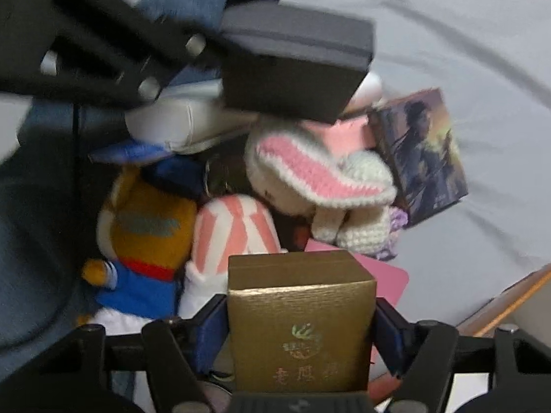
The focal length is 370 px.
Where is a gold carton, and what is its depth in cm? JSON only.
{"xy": [300, 304], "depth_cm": 11.5}
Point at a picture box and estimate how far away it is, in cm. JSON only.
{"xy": [425, 151], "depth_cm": 26.5}
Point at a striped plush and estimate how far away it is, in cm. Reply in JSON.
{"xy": [234, 230], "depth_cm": 21.5}
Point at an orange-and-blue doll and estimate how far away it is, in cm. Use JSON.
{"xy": [144, 230], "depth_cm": 19.8}
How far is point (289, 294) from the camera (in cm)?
11.4
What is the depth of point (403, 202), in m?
0.267
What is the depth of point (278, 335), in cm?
11.6
